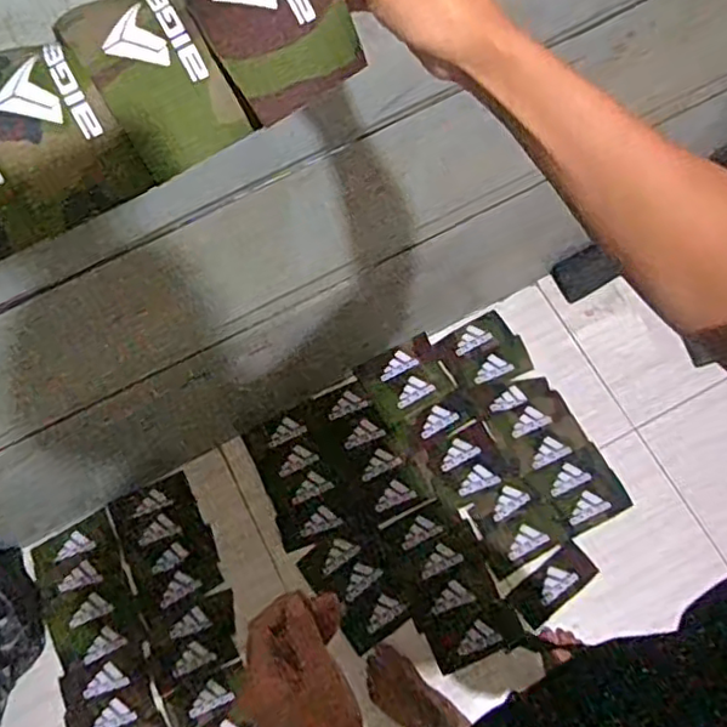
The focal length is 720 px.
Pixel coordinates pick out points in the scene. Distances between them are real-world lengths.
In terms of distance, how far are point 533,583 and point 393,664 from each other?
12.74 inches

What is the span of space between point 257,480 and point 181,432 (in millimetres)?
190

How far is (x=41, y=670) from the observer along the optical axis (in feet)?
4.72

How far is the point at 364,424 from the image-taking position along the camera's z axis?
155.1 centimetres

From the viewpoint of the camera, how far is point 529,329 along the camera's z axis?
1.60 metres

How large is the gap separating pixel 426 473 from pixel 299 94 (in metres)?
1.19

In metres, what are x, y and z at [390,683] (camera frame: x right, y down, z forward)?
(0.052, 0.629, 1.452)

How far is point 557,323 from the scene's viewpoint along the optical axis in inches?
62.89

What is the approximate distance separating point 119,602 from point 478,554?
2.451 feet

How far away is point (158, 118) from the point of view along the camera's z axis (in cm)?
43.0

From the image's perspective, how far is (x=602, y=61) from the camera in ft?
3.01

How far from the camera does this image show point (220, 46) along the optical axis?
1.375ft

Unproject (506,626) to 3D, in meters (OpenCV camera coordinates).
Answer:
(0.285, 0.524, 1.472)

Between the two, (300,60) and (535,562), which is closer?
(300,60)

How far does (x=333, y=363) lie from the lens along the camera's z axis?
1.55 meters

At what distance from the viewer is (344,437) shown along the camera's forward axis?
1549 mm

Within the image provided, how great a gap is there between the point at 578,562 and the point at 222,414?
2.602 ft

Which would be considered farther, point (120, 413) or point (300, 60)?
point (120, 413)

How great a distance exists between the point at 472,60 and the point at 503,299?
121.1cm

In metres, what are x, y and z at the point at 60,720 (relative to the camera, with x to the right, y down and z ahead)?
(-0.597, 0.700, 1.436)

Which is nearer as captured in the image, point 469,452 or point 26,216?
point 26,216
